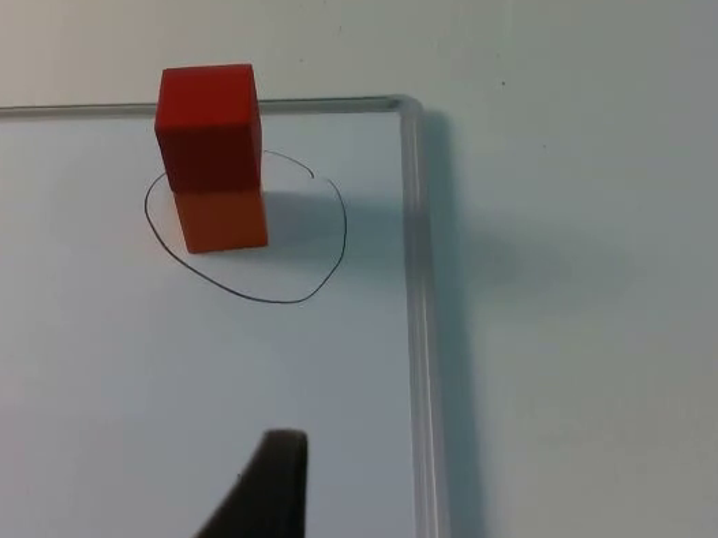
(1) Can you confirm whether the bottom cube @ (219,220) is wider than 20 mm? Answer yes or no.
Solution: yes
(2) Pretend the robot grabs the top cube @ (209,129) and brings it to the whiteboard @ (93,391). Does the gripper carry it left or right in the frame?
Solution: left
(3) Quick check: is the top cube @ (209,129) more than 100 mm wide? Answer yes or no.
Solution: no
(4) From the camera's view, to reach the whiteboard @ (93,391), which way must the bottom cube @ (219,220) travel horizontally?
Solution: left
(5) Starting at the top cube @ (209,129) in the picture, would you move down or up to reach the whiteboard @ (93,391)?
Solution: down
